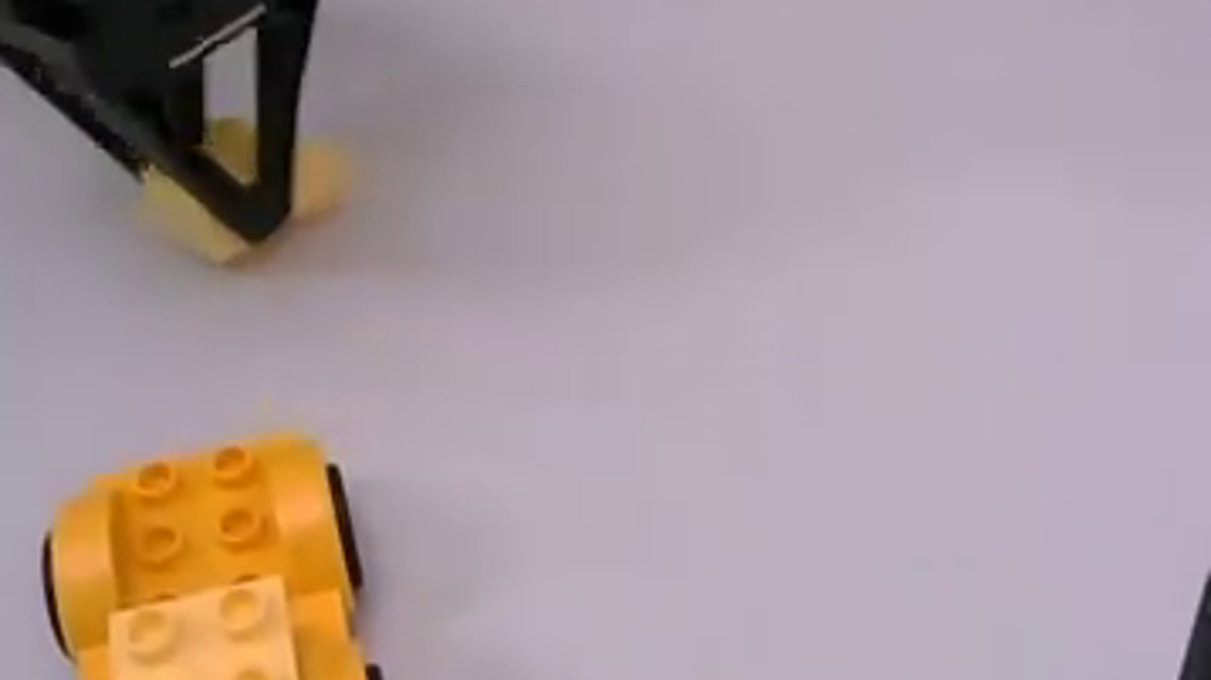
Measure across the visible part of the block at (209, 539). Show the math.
Actual size ≈ 5.8 cm
Edges: (45, 566), (346, 517)
Size in the image = √((346 - 45)² + (566 - 517)²) = 305 px
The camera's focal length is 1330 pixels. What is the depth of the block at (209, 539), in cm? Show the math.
Distance from the camera = focal length × actual size / size in the image = 1330 × 5.8 / 305 = 25.3 cm
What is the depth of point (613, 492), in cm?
30.2
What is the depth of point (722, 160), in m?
0.387
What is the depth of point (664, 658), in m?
0.271
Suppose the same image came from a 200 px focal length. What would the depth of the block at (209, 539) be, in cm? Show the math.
Distance from the camera = focal length × actual size / size in the image = 200 × 5.8 / 305 = 3.8 cm
